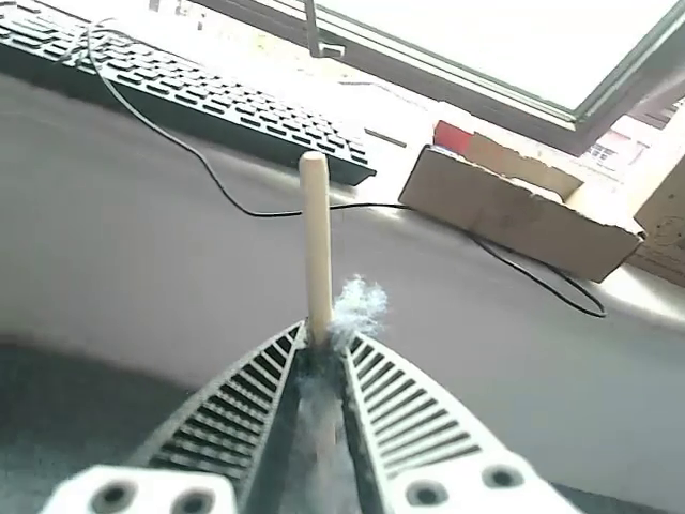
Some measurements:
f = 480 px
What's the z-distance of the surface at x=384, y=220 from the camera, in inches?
14.5 in
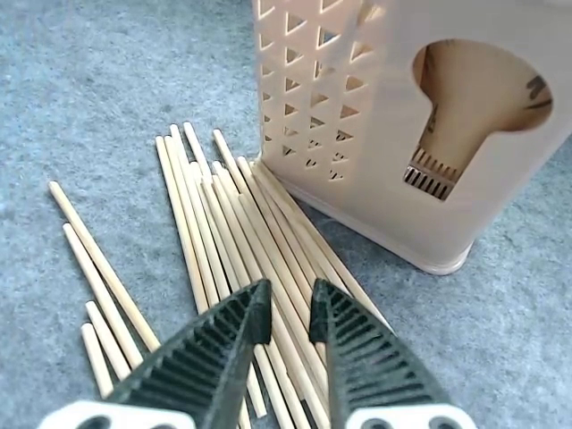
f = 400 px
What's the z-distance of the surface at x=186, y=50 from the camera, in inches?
13.2 in
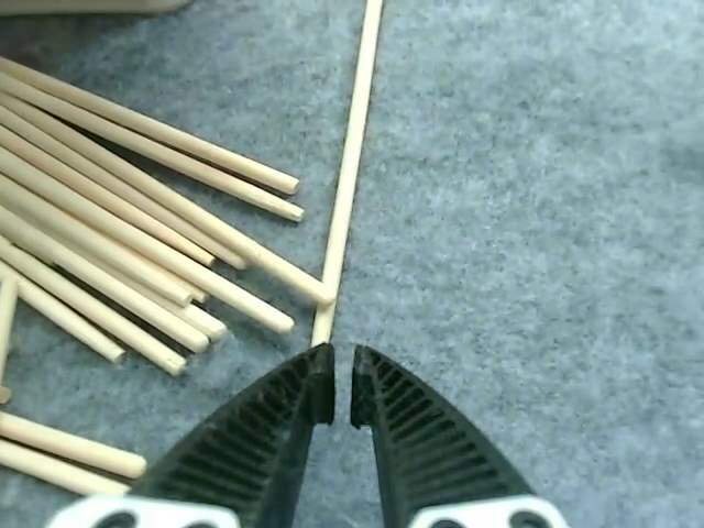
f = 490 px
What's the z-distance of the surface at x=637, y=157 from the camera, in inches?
6.6 in
